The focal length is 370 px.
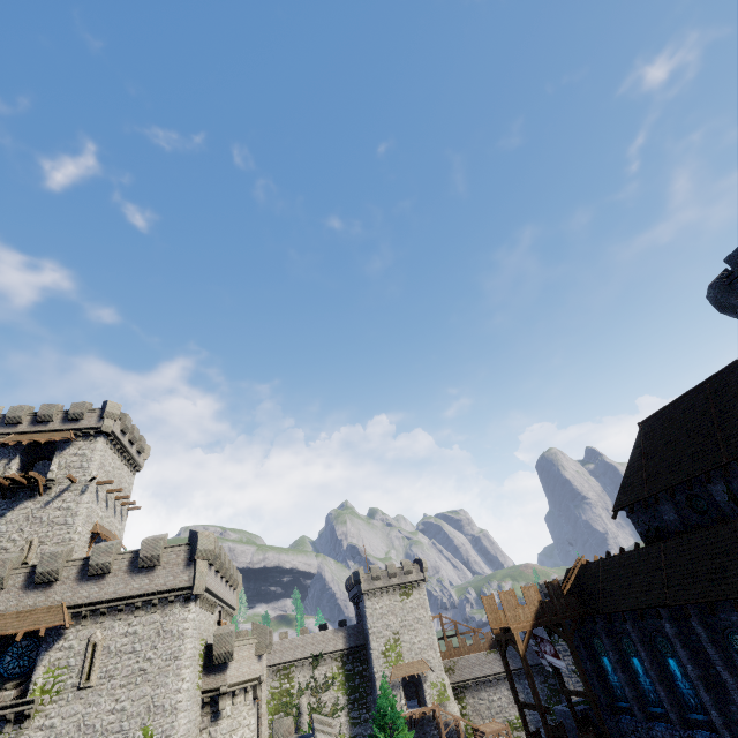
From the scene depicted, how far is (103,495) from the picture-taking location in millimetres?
35562

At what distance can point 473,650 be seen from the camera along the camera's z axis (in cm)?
5438

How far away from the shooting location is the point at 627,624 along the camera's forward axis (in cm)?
2438

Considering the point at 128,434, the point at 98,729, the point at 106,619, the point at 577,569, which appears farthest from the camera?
the point at 128,434

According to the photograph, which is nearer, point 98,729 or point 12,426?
point 98,729

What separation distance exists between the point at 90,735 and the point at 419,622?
43.7 meters

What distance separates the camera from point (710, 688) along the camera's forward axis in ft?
65.9

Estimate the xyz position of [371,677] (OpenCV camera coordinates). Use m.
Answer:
(0.39, 42.21, 50.50)

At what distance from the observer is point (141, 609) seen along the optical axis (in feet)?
80.1

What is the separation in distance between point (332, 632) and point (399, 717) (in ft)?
69.4

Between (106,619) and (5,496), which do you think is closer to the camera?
(106,619)

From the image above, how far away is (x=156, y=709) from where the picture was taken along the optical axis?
71.4ft

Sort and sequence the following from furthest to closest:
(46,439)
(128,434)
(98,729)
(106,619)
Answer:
(128,434), (46,439), (106,619), (98,729)

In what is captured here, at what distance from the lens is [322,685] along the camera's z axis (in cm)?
5006

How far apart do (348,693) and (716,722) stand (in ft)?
149

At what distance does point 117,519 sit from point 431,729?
46.7m

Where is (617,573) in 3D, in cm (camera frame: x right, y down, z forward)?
(1776, 1463, 2638)

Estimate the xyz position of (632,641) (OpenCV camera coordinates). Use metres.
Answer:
(17.46, 18.07, 24.45)

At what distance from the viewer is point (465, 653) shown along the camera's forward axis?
54312 mm

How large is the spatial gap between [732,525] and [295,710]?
5450 cm

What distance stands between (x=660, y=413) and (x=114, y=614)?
40869 mm

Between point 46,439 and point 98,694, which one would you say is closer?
point 98,694

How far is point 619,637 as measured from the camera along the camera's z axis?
83.7ft
